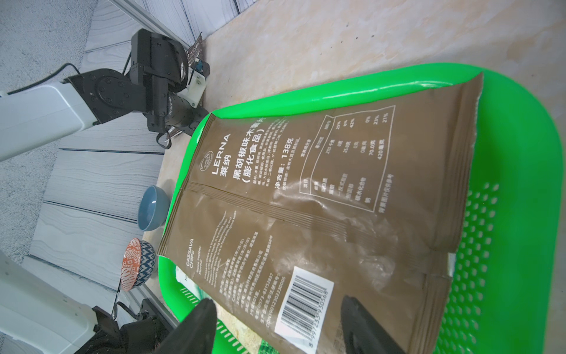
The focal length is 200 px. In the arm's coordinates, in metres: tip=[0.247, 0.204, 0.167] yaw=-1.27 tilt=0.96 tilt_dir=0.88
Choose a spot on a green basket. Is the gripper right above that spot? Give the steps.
Green basket: pixel (494, 320)
Spot straight below the gripper: (333, 286)
Gap right in the image ≈ 0.080 m
Gap up in the image ≈ -0.008 m
Image right, in the arm's axes = (cos(yaw), sin(yaw)) = (cos(-1.27), sin(-1.27)) = (0.296, -0.955)
Image up, in the arm's axes = (-sin(yaw), cos(yaw)) = (0.955, 0.296)
Move = gap right * image right + gap up * image up = 0.080 * (0.296, -0.955) + (-0.008) * (0.955, 0.296) = (0.016, -0.079) m
Goal = tip + move = (0.247, 0.204) + (0.016, -0.079) = (0.263, 0.125) m
Distance to move = sqrt(0.016^2 + (-0.079)^2) = 0.081 m
Lined up (within 0.02 m)? 0.081 >= 0.02, so no
